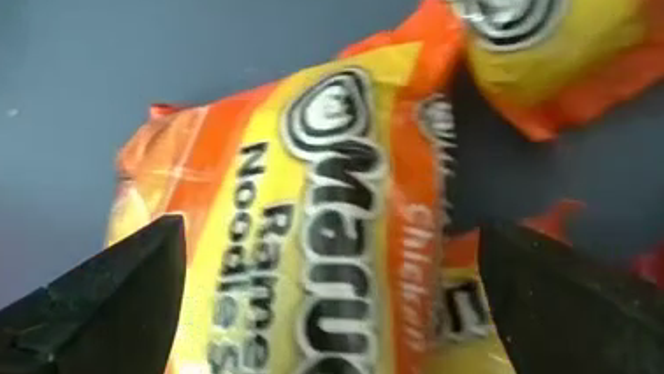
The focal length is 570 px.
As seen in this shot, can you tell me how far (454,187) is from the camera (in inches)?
6.15

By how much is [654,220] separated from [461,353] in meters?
0.057

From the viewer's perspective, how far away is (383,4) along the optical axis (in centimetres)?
15.4

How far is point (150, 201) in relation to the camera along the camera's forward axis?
137mm

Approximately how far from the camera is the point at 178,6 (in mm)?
178

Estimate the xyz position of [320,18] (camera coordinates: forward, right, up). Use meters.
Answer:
(0.162, -0.003, 0.049)

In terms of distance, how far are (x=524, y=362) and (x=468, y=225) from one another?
0.064 m

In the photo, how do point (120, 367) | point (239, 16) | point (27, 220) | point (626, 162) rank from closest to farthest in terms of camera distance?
point (120, 367) → point (626, 162) → point (239, 16) → point (27, 220)

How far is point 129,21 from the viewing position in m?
0.186

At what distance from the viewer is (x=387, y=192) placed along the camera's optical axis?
0.107 m

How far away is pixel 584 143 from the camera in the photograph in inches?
5.64

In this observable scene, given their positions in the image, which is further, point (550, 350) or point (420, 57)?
point (420, 57)

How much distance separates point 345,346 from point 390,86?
0.170 feet

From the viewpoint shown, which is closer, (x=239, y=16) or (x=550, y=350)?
(x=550, y=350)

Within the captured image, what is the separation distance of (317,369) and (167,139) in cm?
7.2

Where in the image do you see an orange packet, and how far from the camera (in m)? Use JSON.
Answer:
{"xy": [304, 283], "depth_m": 0.103}

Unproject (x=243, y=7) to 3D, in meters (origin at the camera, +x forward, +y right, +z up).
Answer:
(0.170, -0.027, 0.055)

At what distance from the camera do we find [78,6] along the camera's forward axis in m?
0.193
